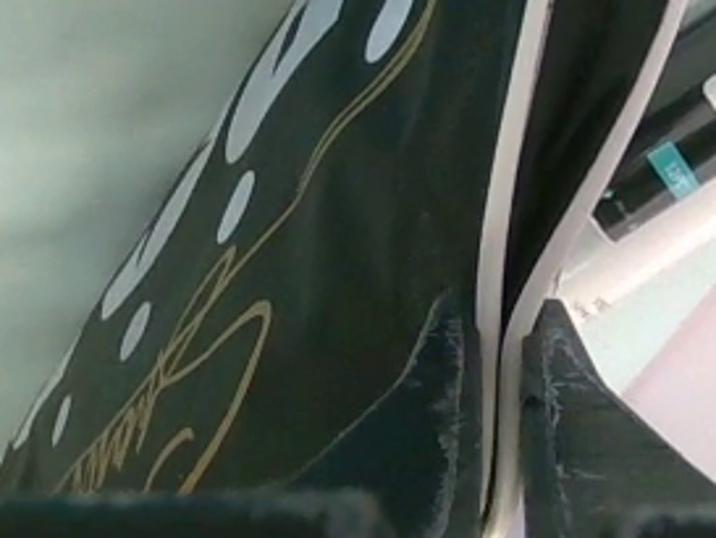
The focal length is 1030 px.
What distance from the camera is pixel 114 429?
0.972 ft

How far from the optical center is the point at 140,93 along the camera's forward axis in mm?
371

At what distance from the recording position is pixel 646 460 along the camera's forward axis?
0.288 feet

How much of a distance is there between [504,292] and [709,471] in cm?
89.5

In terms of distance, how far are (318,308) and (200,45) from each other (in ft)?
0.658

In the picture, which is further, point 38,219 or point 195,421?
point 38,219

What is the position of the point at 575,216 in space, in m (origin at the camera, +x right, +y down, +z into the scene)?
(0.030, -0.007, 0.141)

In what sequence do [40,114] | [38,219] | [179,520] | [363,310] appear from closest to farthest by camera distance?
[179,520]
[363,310]
[40,114]
[38,219]

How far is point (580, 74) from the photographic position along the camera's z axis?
14.2 centimetres

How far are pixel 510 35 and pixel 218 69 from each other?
248 millimetres

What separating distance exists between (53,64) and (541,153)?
242mm

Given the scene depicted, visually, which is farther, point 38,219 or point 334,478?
point 38,219

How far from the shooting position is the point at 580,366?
11.6 cm

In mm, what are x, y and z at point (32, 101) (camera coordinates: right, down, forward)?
(-106, -56, 356)

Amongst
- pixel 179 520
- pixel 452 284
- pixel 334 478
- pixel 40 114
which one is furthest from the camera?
pixel 40 114

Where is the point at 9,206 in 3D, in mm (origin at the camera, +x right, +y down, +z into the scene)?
(-126, -24, 397)

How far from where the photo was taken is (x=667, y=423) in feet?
3.266

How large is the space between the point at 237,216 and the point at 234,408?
5.9 cm

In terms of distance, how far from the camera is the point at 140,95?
37.2cm

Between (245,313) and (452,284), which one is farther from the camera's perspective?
(245,313)

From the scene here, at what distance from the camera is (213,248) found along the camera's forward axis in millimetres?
265

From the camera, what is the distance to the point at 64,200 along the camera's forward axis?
1.335 ft

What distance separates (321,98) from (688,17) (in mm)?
309
